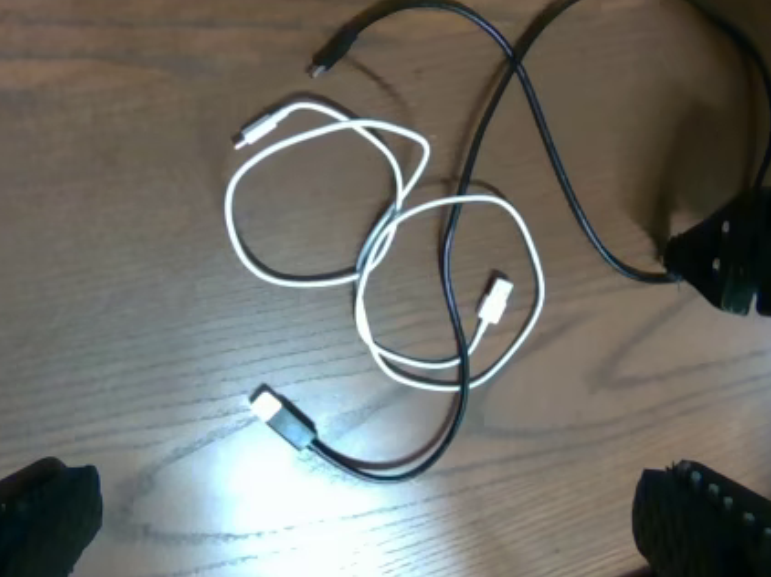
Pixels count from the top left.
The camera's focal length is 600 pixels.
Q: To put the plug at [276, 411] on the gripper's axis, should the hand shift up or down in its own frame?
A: In the gripper frame, the vertical direction toward the plug at [276, 411] is down.
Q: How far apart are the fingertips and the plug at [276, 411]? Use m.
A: Measured at the fingertips, my distance to the plug at [276, 411] is 0.240 meters.
